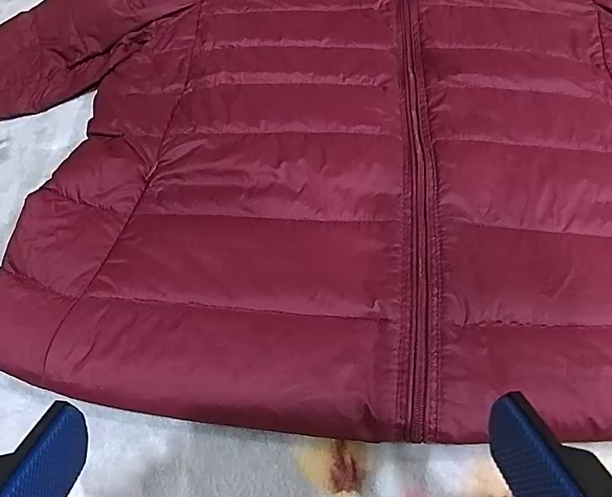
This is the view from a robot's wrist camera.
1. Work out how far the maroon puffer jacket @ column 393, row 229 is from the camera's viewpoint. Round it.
22cm
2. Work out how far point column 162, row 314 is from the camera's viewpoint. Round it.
21cm
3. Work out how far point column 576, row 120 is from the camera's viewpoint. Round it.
25cm
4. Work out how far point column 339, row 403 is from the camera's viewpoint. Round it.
18cm
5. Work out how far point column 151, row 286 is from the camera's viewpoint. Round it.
21cm
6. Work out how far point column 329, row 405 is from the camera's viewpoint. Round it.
18cm
